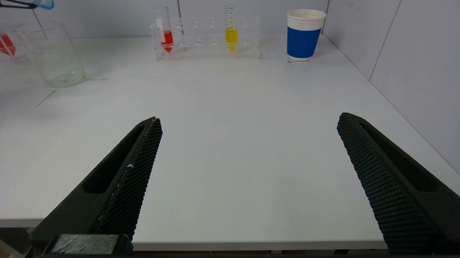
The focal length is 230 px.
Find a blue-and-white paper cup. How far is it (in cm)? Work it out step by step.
Position in the image: (306, 19)
Opposite edges: (287, 35), (319, 35)
Size in the image = 319 - 287 = 32 px
Physical size ≈ 6.3 cm
Distance = focal length · physical size / size in the image = 230 · 6.3 / 32 = 45.3 cm
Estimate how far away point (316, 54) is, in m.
0.54
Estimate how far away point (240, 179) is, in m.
0.27
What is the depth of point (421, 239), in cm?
6.8
